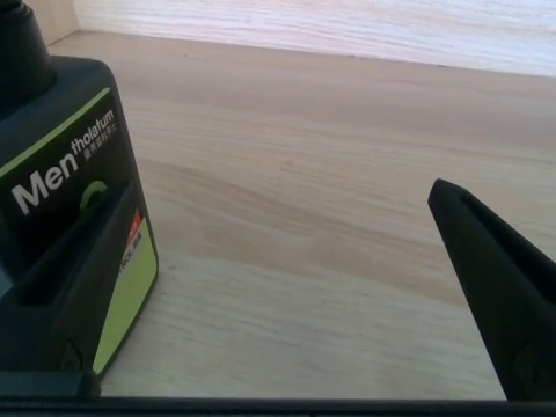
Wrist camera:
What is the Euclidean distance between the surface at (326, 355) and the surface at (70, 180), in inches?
4.3
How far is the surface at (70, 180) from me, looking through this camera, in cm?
9.9
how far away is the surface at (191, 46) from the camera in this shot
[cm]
37.4
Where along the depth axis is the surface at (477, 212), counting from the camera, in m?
0.100
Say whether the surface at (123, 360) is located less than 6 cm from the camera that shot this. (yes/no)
No.
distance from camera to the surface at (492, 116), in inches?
11.5
